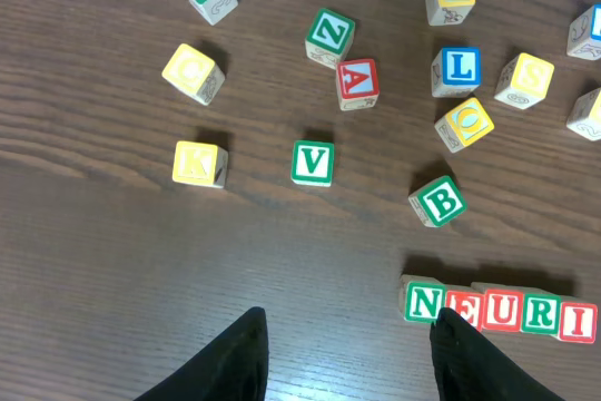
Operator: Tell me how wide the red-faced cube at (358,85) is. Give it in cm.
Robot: Approximately 3.0 cm.
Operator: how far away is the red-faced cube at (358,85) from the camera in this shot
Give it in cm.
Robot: Approximately 27.3 cm.
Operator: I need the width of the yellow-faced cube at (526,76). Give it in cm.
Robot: Approximately 3.7 cm.
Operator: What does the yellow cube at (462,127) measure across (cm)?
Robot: Approximately 3.7 cm.
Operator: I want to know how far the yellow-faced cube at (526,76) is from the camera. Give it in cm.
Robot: Approximately 28.2 cm.
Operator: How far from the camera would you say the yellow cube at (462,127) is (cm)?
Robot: Approximately 27.7 cm.
